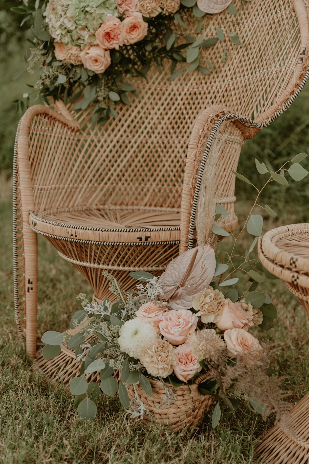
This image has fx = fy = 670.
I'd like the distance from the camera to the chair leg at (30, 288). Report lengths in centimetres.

200.7cm

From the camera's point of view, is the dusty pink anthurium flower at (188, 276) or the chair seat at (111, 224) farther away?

the chair seat

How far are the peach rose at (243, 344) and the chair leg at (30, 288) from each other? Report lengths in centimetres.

73.1cm

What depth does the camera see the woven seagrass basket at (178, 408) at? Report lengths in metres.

1.614m

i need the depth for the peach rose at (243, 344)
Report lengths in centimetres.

156.7cm

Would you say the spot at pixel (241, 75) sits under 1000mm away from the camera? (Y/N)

N

